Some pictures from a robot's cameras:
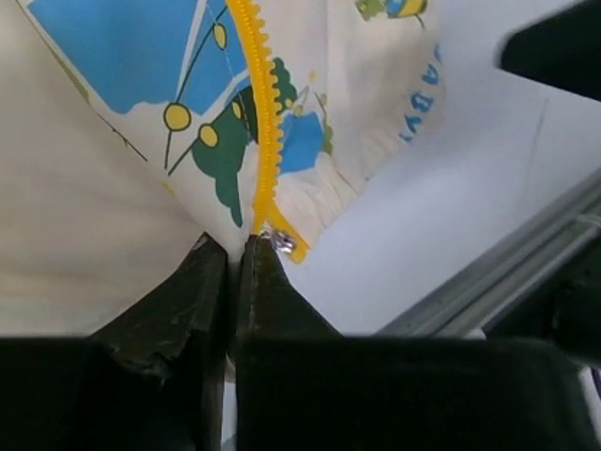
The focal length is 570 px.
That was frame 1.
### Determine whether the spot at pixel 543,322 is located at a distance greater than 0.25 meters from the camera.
yes

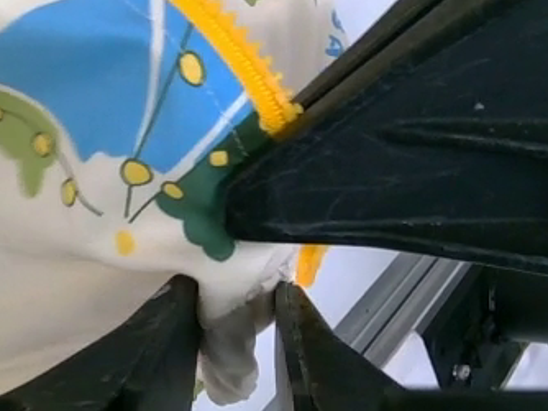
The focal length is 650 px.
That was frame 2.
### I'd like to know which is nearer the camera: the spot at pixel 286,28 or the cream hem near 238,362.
the cream hem near 238,362

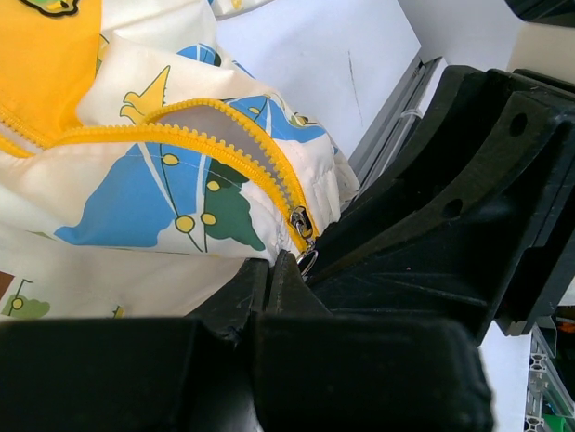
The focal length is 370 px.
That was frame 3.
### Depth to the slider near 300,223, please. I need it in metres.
0.154 meters

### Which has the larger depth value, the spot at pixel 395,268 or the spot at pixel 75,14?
the spot at pixel 75,14

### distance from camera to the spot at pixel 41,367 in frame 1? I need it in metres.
0.033 meters

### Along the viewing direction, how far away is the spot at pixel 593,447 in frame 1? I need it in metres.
0.033 meters

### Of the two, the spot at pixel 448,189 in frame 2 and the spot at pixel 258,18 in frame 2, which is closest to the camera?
the spot at pixel 448,189 in frame 2

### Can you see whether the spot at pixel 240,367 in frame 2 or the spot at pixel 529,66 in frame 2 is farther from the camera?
the spot at pixel 240,367 in frame 2

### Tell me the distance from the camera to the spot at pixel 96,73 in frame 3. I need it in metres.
0.233 meters

